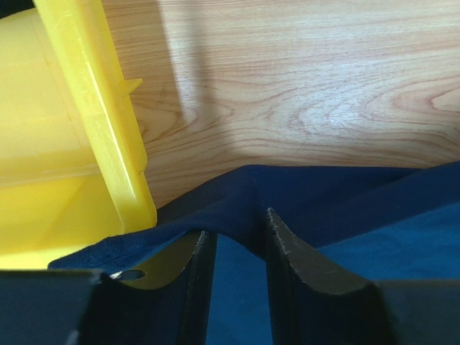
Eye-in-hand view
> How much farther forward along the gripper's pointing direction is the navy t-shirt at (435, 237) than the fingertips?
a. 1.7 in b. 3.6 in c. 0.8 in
c. 0.8 in
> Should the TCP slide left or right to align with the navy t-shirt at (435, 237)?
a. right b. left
a. right
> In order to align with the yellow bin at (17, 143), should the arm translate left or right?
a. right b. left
b. left
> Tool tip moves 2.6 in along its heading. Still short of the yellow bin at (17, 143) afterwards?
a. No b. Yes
a. No
